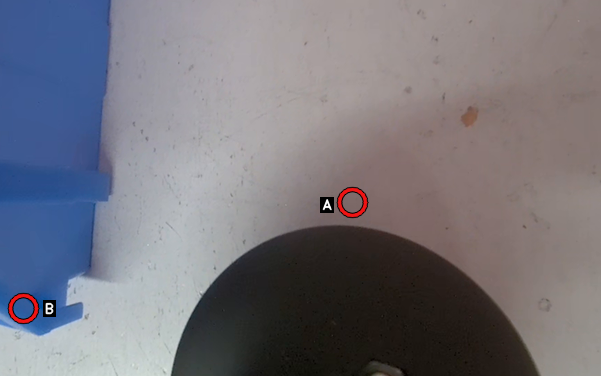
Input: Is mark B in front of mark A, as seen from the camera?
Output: Yes.
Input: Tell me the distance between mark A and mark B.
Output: 15.6 cm.
